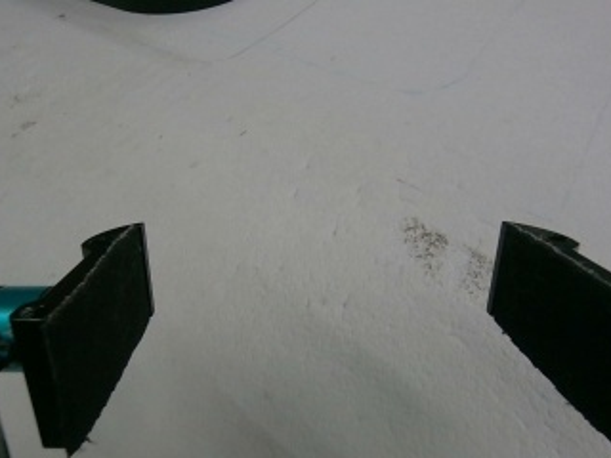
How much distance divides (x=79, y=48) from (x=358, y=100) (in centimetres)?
20.2

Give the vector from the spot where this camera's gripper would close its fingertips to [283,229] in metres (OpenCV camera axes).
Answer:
(-0.010, -0.006, 0.063)

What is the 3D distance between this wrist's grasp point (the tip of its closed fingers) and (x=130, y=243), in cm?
4.7

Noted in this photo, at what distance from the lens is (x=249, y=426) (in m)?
0.127

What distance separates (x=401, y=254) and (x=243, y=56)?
0.576 feet

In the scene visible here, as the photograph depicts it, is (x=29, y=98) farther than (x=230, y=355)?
Yes

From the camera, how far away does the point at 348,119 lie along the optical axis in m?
0.222

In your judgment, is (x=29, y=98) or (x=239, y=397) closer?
(x=239, y=397)

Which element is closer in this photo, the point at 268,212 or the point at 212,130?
the point at 268,212

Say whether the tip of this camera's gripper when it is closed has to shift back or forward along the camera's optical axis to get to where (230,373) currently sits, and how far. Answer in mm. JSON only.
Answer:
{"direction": "forward", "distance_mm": 25}

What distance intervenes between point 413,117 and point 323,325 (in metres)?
0.128

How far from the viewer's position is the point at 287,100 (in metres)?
0.234

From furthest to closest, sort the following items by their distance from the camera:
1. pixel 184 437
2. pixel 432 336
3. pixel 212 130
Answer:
pixel 212 130 → pixel 432 336 → pixel 184 437

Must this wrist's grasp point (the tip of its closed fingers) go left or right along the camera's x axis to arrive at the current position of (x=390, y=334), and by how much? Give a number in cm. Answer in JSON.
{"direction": "right", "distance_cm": 2.8}

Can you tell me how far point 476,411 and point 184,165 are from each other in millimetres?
159

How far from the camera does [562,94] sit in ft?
0.761

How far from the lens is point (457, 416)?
0.424ft

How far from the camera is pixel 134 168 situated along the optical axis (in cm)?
20.1

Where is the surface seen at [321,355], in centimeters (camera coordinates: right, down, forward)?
(0.5, 4.3, 14.1)

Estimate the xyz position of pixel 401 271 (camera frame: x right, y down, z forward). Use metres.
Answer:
(0.036, 0.016, 0.162)

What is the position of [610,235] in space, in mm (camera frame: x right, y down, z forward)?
(120, 3, 172)

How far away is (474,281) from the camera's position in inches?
6.27

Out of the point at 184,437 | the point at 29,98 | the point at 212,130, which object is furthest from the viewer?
the point at 29,98

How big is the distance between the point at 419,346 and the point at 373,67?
6.90 inches

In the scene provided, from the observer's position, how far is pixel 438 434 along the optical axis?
126 millimetres

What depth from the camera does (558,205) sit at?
0.182 meters
